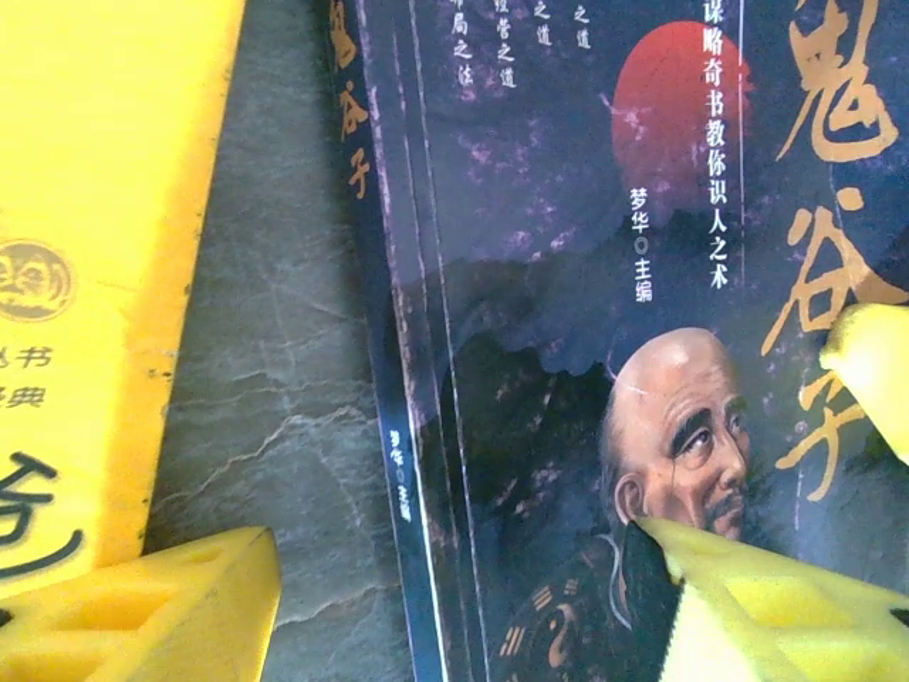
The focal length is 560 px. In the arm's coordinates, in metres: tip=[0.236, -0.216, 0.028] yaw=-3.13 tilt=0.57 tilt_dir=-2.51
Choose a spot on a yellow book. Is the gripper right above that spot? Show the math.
Yellow book: at (115, 84)
Spot straight below the gripper: (443, 538)
Error right in the picture ≈ -0.044 m
Error up in the picture ≈ 0.071 m
Picture right, in the arm's axes = (cos(yaw), sin(yaw)) = (cos(-3.13), sin(-3.13)) = (-1.000, -0.012)
Picture up, in the arm's axes = (-sin(yaw), cos(yaw)) = (0.012, -1.000)
Move = error right · picture right + error up · picture up = -0.044 · (-1.000, -0.012) + 0.071 · (0.012, -1.000) = (0.045, -0.070) m
Target = tip + move = (0.236, -0.216) + (0.045, -0.070) = (0.281, -0.286) m
Distance to move = √(0.045² + (-0.070)²) = 0.083 m
Lined up (within 0.02 m)? 0.083 ≥ 0.02, so no
